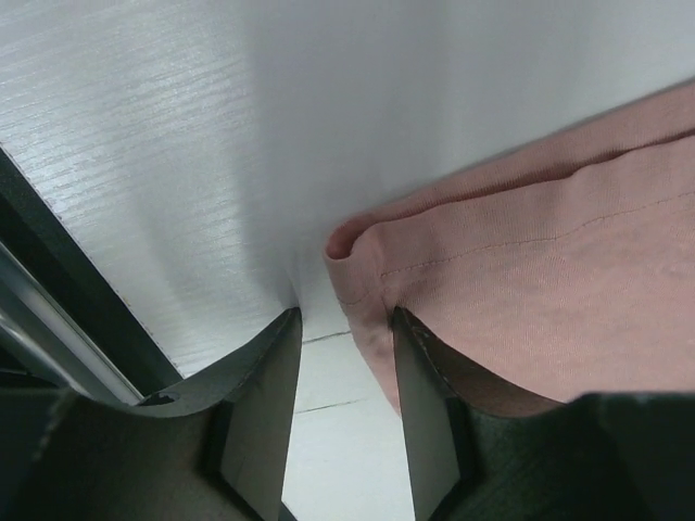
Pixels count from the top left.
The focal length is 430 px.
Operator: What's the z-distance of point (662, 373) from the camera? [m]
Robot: 0.177m
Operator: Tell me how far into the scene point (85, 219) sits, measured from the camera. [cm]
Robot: 13.6cm
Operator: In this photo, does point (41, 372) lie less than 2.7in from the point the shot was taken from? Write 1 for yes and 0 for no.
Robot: 0
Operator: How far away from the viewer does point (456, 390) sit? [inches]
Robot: 3.0in
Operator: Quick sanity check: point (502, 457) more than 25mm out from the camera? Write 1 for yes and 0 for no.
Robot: 1
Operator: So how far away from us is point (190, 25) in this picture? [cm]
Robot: 10.5cm
